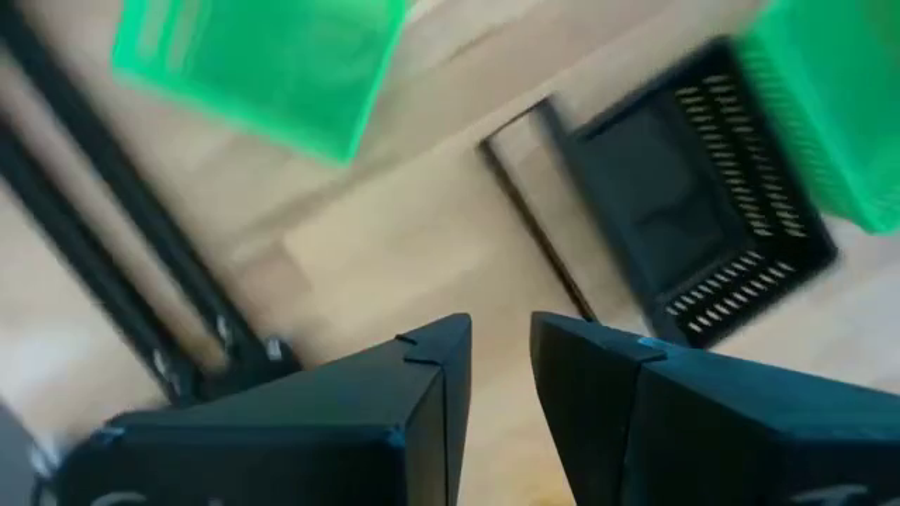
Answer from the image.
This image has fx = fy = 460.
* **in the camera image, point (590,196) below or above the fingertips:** above
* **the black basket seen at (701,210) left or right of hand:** right
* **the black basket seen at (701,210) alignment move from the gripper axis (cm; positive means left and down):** (-17, +3)
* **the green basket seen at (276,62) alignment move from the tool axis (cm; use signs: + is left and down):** (+14, -8)
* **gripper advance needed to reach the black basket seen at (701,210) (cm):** 24
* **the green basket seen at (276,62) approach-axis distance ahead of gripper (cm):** 25
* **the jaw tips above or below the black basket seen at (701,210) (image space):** below
